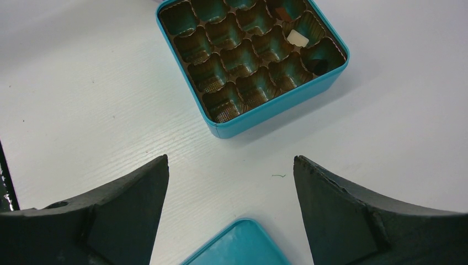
How far do I shift left or right to line up with the teal box at x=249, y=83? In cm, please.
=> Right by 2.2 cm.
Along the direction of approach, how far does the teal box at x=249, y=83 lie ahead of the tips? In cm, please.
=> 15.8 cm.
